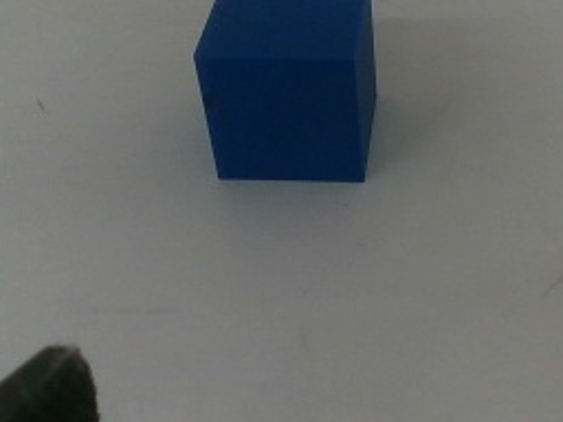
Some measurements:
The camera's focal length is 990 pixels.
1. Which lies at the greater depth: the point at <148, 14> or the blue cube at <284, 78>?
The point at <148, 14>.
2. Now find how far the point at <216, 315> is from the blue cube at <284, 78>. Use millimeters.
76 mm.
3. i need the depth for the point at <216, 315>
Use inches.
11.6 in.
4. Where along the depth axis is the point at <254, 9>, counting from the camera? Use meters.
0.325 m.
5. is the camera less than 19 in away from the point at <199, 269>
Yes.
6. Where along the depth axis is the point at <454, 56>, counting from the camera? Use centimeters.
38.3 cm.
